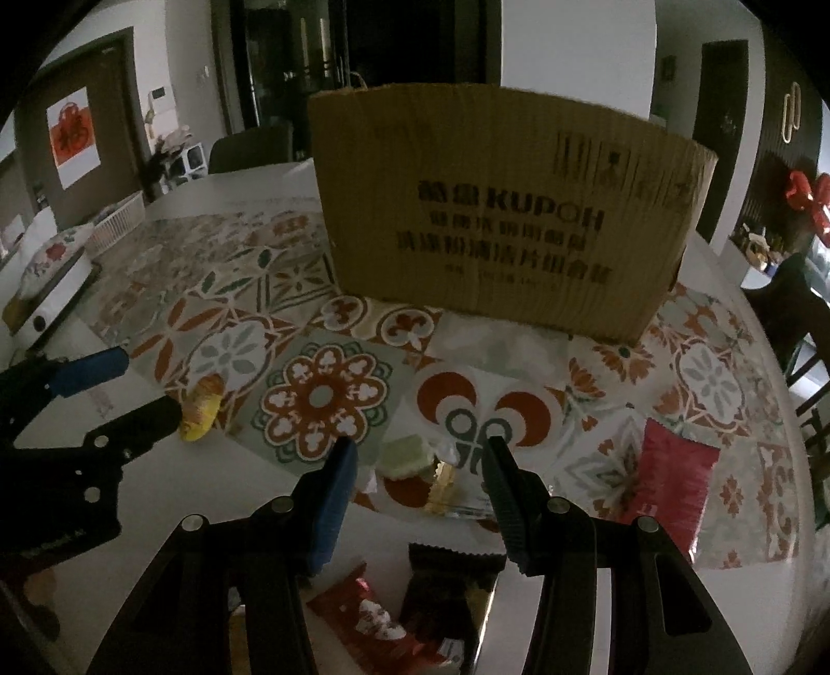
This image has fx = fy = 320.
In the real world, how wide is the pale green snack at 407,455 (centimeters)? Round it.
about 3 cm

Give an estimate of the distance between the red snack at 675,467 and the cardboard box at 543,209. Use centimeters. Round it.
about 15 cm

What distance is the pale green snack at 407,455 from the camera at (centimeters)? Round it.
about 14 cm

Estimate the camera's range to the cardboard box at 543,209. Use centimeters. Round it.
about 15 cm

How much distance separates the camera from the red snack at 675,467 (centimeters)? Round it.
about 11 cm

